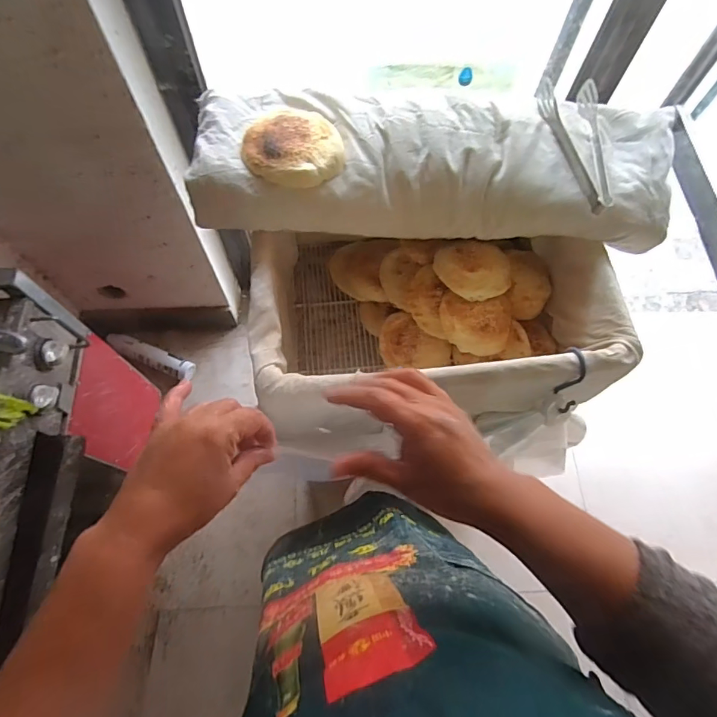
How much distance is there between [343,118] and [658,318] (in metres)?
1.34

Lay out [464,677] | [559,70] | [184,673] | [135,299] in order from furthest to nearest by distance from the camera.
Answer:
[135,299] > [184,673] > [559,70] > [464,677]

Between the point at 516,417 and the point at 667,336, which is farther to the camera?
the point at 667,336

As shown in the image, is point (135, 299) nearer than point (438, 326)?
No

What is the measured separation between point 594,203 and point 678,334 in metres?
1.12

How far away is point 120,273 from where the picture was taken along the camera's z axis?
1.22 metres

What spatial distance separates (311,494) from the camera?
126.1cm

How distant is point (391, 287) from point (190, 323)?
845 mm

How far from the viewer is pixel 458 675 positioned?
0.814ft

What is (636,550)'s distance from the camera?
0.979 feet

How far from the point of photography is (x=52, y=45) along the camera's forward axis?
67.1 centimetres

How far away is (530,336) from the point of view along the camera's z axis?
2.653 ft

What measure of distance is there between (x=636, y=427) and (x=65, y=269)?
5.581 ft

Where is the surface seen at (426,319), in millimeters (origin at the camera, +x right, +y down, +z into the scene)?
(116, -68, 790)

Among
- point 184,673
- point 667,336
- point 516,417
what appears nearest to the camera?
point 516,417

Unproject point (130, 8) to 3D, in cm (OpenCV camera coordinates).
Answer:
(-37.2, -57.1, 74.9)

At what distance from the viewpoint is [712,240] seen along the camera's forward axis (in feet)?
5.17

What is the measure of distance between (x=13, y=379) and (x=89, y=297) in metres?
0.63

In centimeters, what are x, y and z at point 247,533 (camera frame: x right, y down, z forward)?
(-29.3, 46.3, 121.5)

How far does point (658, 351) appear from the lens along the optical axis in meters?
1.50

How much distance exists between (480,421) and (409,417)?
0.52 m

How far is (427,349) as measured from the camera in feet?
2.68

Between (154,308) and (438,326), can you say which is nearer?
(438,326)
